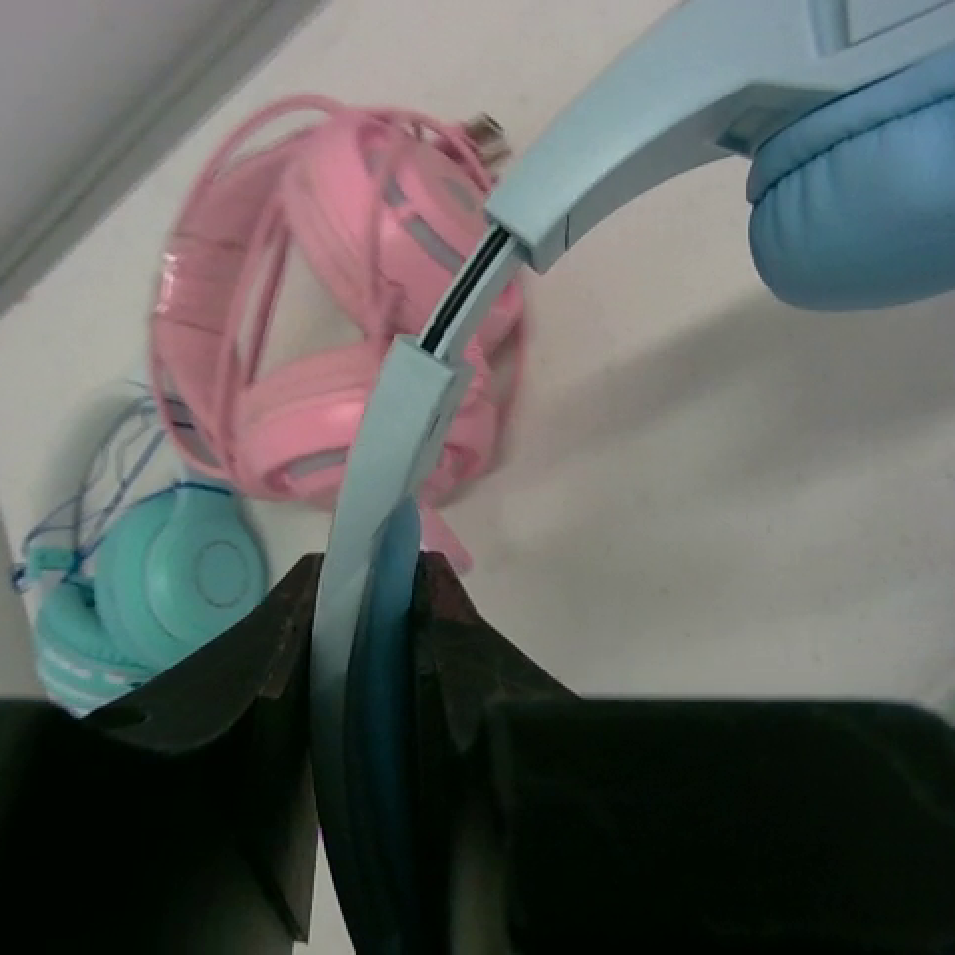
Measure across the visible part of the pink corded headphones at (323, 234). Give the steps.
Real size ≈ 17.9 cm
Opposite edges: (194, 467), (394, 109)
Size in the image = √((394 - 194)² + (467 - 109)²) = 410 px
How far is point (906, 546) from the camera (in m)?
0.26
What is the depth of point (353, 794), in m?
0.10
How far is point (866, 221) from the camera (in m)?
0.10
